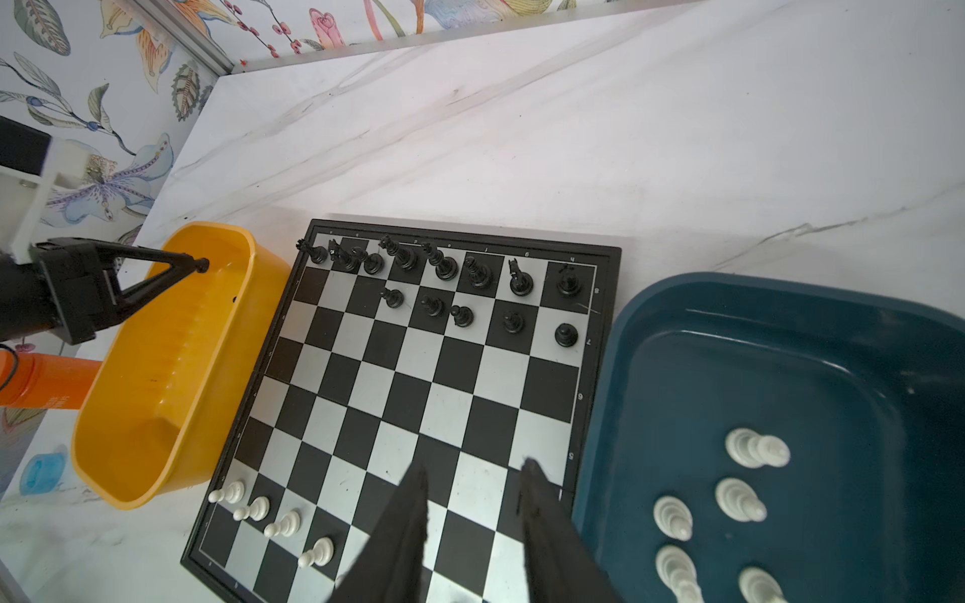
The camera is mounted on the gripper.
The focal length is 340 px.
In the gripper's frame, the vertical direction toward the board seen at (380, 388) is down.
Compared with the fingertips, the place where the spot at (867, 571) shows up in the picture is lower.
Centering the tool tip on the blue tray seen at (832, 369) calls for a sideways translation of 22 cm to the right.
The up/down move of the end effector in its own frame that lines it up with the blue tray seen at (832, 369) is 4 cm down.
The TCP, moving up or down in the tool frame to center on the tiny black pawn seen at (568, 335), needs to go 4 cm down.
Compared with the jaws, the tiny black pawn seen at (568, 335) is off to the right.
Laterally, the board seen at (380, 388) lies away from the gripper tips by 7 cm to the left.
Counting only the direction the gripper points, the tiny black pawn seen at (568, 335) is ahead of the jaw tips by 13 cm.
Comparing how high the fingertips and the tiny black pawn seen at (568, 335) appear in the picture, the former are lower.
